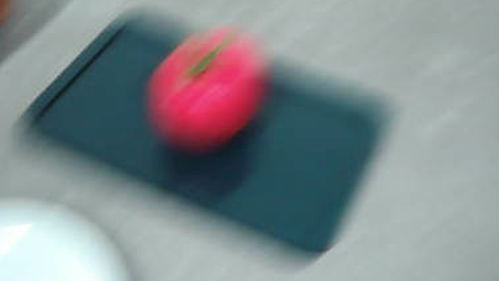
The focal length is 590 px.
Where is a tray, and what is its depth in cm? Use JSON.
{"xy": [285, 180], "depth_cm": 45.2}
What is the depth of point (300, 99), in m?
0.504
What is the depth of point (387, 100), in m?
0.511
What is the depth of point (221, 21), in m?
0.566
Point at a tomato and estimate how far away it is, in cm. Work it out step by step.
Position in the image: (208, 87)
Edges: (171, 52), (244, 126)
Apparent span = √((244 − 171)² + (126 − 52)²) = 104 px
Real span ≈ 7.6 cm
Depth = focal length × real span / apparent span = 590 × 7.6 / 104 = 43.1 cm
